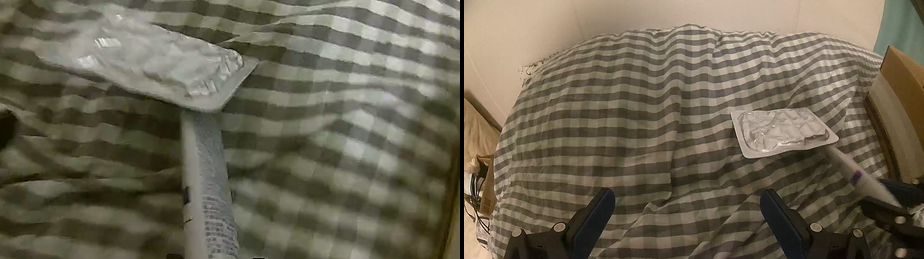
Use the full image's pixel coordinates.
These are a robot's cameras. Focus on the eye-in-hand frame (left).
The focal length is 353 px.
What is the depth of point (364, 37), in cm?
17.6
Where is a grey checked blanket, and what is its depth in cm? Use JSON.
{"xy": [330, 34], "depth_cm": 17.7}
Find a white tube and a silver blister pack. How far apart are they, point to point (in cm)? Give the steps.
White tube: pixel (214, 227), depth ≈ 11.1 cm
Silver blister pack: pixel (154, 68), depth ≈ 14.8 cm
Difference across the image ≈ 6.9 cm
Depth difference = 14.8 - 11.1 = 3.7 cm
Distance = sqrt(difference across the image^2 + depth difference^2) = sqrt(6.9^2 + 3.7^2) = 7.8 cm
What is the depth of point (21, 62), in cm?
17.1
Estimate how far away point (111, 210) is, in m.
0.143
